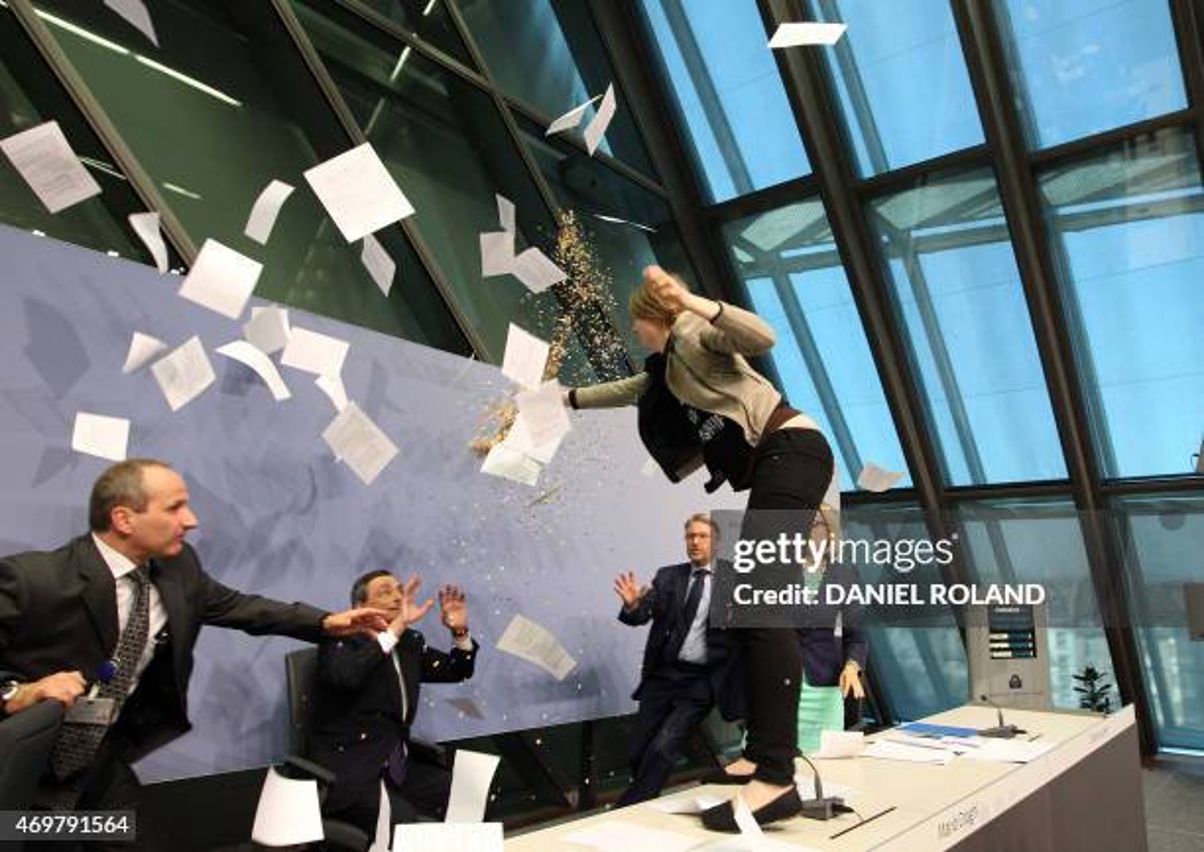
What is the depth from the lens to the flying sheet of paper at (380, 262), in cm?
336.7
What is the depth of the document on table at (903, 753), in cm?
220.3
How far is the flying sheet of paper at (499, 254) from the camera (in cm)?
391.8
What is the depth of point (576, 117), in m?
4.473
